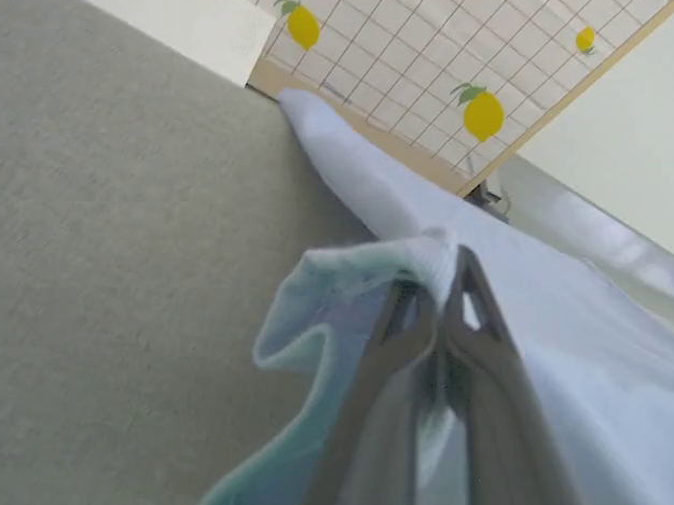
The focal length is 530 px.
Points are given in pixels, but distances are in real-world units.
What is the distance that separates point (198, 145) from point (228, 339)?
5.00 inches

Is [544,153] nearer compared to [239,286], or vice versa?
[239,286]

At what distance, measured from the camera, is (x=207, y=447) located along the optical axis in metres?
0.24

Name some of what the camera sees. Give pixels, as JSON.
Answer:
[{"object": "cloth", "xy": [337, 309]}]

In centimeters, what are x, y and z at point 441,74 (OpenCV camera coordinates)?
(17.8, -30.6, 86.8)

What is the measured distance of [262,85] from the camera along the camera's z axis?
935 mm

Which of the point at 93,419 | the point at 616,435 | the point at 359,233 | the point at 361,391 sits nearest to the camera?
the point at 361,391

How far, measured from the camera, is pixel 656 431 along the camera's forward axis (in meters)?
0.26

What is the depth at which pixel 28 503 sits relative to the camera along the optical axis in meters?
0.20

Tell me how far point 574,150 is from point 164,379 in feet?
3.73

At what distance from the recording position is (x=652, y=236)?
132.9cm

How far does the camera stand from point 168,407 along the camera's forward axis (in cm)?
23.8

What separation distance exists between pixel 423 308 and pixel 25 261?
0.695ft

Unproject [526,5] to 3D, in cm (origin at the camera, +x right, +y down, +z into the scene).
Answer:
(28.8, -37.9, 74.9)

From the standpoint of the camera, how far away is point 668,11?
28.16 inches

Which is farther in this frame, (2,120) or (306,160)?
(306,160)

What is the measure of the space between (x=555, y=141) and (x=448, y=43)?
45.7cm

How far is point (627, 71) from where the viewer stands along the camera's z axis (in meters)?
0.97
